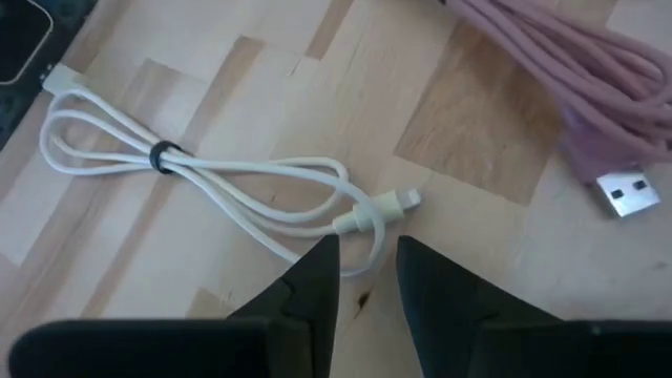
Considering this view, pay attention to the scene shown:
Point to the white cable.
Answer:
(210, 180)

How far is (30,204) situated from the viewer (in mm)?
160

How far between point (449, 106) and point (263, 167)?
72mm

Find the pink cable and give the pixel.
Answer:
(568, 85)

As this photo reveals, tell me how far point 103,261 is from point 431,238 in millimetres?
132

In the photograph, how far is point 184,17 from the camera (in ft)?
0.545

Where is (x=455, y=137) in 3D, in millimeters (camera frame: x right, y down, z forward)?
(40, -18, 115)

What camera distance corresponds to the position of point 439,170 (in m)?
0.114

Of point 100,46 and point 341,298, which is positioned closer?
point 341,298

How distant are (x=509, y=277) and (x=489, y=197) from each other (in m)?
0.025

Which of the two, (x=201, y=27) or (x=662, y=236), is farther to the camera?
(x=201, y=27)

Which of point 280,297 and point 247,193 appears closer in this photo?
point 280,297

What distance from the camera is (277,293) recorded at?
6.7cm

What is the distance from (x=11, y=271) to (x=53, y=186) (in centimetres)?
4.1

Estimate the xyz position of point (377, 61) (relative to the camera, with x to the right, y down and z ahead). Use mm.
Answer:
(16, -50, 131)

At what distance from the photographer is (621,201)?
9.6 cm

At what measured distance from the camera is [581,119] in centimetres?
9.7

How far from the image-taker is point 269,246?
0.122 metres

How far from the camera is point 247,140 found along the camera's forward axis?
0.450ft
